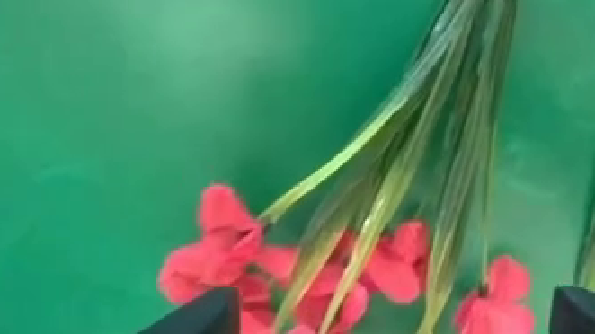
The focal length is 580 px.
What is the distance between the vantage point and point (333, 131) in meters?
0.20

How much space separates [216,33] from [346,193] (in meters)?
0.07

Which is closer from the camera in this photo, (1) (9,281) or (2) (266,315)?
(2) (266,315)

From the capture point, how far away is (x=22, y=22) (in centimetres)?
21.2

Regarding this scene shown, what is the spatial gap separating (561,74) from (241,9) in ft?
0.35

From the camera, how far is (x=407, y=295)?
0.615ft

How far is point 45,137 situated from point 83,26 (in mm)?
43

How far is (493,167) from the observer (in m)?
0.19

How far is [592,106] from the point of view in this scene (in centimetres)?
18.7

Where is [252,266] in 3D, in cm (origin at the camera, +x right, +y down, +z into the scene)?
(-1.5, 3.3, 19.4)

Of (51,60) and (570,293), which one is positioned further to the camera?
(51,60)

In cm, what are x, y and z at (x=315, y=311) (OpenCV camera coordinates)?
(0.6, 4.6, 18.4)

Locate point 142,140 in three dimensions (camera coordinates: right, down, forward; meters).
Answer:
(-0.054, -0.009, 0.216)

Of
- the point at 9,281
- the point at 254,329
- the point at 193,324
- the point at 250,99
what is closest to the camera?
the point at 193,324

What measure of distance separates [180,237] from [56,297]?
60 millimetres

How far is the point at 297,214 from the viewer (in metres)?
0.21

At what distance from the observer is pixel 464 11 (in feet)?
0.59

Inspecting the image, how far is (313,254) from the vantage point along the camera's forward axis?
185 mm

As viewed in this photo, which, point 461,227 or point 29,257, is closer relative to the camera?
point 461,227

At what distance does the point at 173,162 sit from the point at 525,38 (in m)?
0.13

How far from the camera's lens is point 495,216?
7.88 inches

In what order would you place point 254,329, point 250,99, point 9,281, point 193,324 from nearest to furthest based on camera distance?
point 193,324 < point 254,329 < point 250,99 < point 9,281

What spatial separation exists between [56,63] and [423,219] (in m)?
0.14
